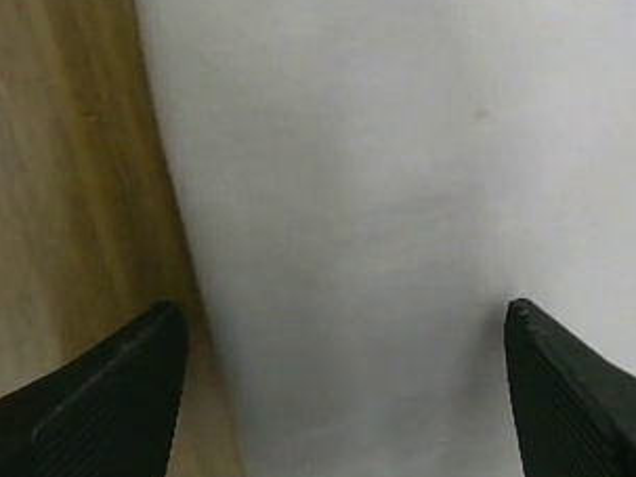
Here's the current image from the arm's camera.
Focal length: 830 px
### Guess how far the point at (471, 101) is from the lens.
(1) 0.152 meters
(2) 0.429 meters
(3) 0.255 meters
1

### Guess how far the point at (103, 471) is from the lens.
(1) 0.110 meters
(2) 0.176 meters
1

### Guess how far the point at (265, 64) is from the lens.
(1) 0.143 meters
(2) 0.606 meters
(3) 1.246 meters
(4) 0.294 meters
1

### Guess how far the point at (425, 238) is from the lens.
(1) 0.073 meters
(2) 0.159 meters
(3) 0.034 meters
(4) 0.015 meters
2

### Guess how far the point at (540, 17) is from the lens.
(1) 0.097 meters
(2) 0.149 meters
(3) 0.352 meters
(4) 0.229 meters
2

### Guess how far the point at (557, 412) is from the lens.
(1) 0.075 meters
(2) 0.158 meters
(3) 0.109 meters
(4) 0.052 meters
3

